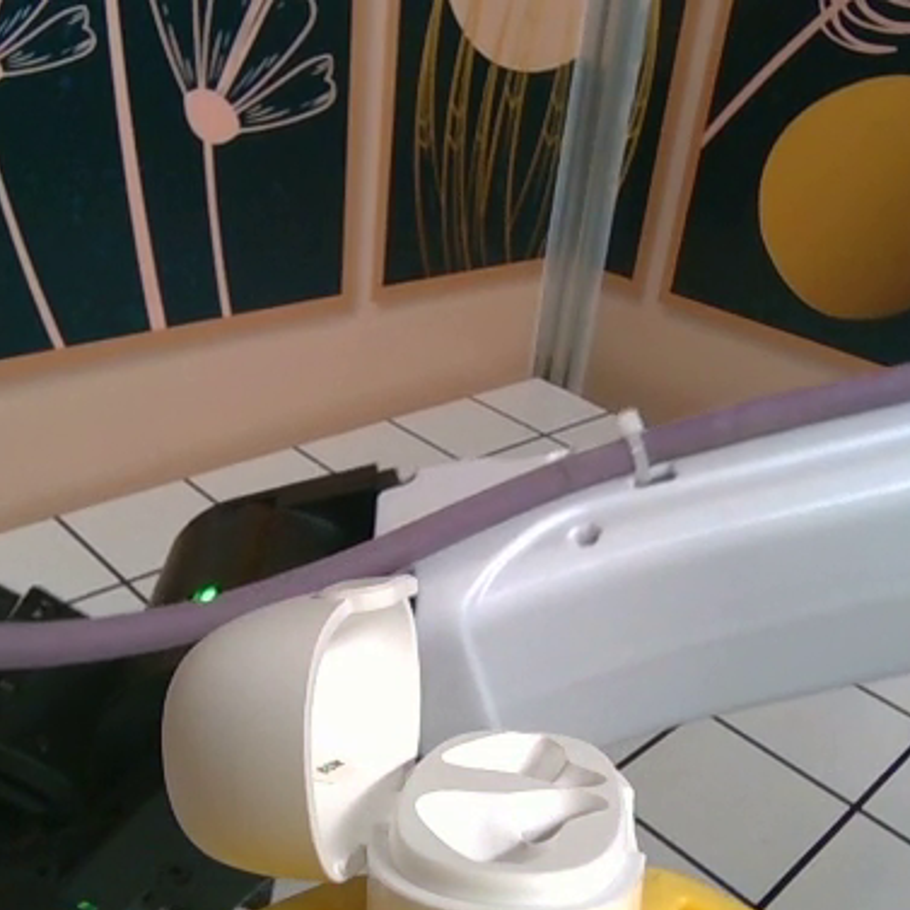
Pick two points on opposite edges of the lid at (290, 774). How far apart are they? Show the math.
True size ≈ 2.1 cm
Edge pixels: (290, 602), (290, 877)
Size in pixels = 877 - 602 = 275 px
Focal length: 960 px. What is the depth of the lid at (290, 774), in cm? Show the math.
Distance = focal length × true size / size in pixels = 960 × 2.1 / 275 = 7.3 cm
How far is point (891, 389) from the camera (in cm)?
19.2
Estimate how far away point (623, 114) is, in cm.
84.4
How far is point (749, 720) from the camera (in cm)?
55.3
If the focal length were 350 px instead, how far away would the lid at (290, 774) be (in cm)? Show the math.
Distance = focal length × true size / size in pixels = 350 × 2.1 / 275 = 2.7 cm
